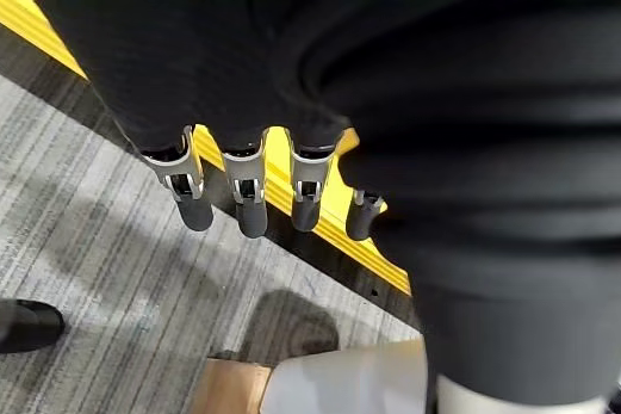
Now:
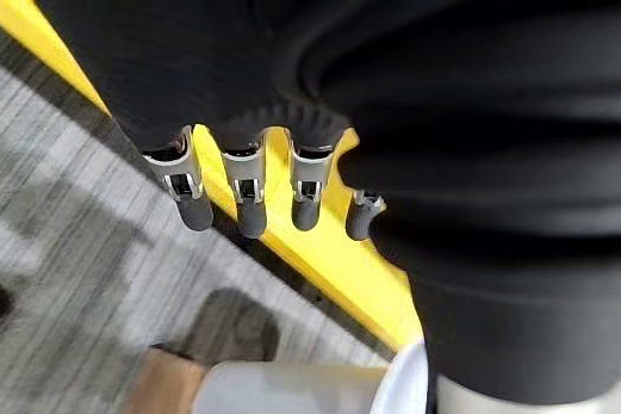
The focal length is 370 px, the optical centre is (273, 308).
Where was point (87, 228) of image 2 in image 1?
[132, 242]
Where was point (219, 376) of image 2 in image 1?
[286, 373]
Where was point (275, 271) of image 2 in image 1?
[323, 268]
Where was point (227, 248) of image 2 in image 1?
[271, 250]
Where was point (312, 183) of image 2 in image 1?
on the gripper
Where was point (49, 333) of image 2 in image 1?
[107, 351]
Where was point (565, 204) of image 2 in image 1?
on the gripper
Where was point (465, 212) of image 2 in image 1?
on the gripper
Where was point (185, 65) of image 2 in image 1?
on the gripper
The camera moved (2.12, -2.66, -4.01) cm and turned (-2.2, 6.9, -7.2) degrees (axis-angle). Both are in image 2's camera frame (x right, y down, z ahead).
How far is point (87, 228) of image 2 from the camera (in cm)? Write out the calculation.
Match in image 1: (132, 242)
Lens distortion: small
With the camera's turn undone = (132, 242) rotated by (2.2, -6.9, 7.2) degrees = (88, 202)
Disparity in y = 202 - 228 = -26 px
Pixels from centre = 202 - 308 = -106 px
Depth = (focal length * move down - pixels from centre * move ahead) / disparity = (370 * (-2.66) - (-106) * (-4.01)) / (-26) = (-984.2 - 425.06) / (-26) = -1409.26 / (-26) = 54.2 cm
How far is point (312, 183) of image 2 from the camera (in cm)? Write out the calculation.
Match in image 1: it moves with the camera, so can't triangulate
Depth by eye: about 16.3 cm
